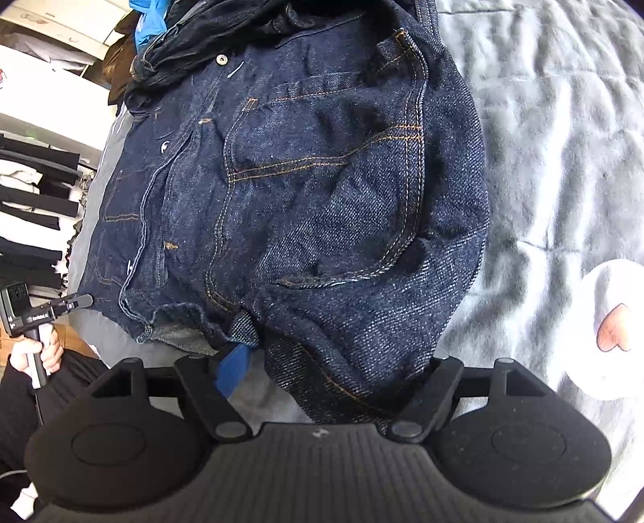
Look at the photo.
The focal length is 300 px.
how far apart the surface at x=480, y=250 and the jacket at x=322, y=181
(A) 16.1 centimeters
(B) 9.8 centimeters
(B) 9.8 centimeters
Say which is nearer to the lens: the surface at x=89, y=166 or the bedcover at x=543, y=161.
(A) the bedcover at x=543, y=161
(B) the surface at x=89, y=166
(A) the bedcover at x=543, y=161
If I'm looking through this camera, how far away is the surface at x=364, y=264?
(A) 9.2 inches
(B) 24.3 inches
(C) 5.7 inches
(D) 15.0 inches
(C) 5.7 inches
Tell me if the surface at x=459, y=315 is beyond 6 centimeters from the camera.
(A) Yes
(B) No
(A) Yes
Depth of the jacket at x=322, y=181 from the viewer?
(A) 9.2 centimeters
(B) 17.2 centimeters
(B) 17.2 centimeters
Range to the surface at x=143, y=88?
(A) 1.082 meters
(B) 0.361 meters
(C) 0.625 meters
(B) 0.361 meters
